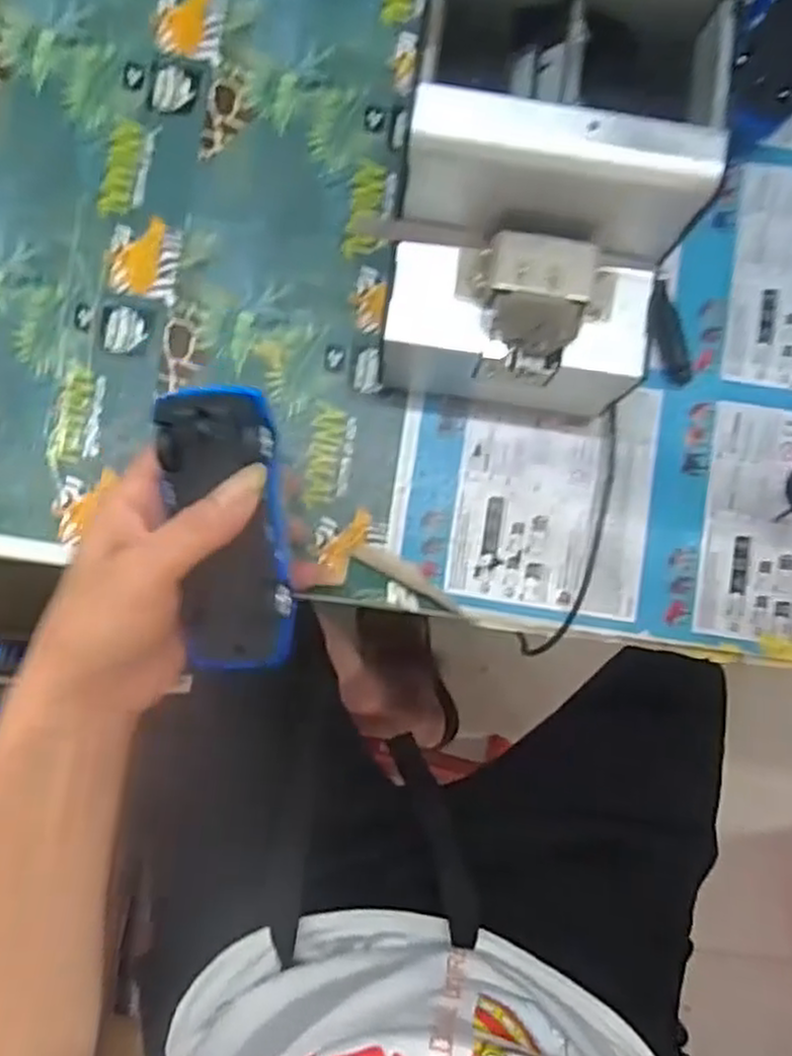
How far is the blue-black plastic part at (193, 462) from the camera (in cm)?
33.8
